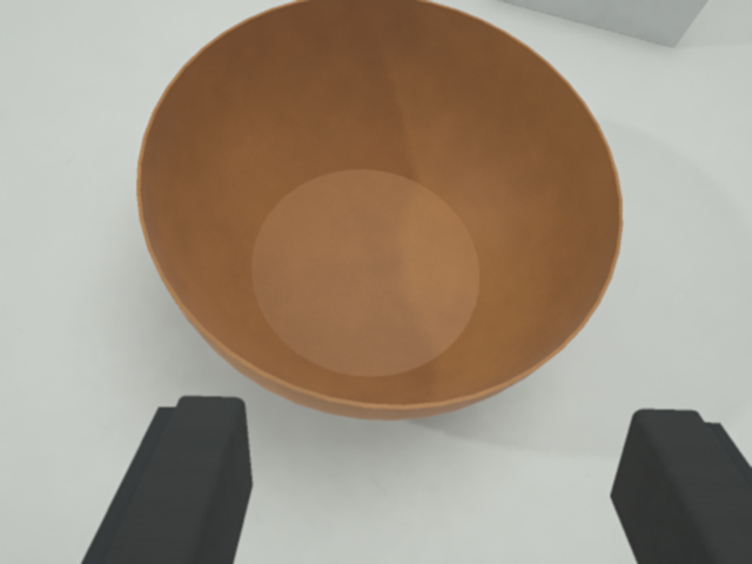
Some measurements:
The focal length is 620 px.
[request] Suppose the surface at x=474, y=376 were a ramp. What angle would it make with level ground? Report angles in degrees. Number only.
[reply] 61
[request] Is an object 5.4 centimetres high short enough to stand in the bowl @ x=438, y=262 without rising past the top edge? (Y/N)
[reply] Y
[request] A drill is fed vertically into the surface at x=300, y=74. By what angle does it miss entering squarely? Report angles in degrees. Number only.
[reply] 73
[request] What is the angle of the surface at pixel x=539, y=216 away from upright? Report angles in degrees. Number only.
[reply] 26
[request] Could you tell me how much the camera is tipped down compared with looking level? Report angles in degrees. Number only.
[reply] 65
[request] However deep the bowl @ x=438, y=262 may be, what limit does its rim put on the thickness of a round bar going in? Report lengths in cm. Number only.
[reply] 16.1
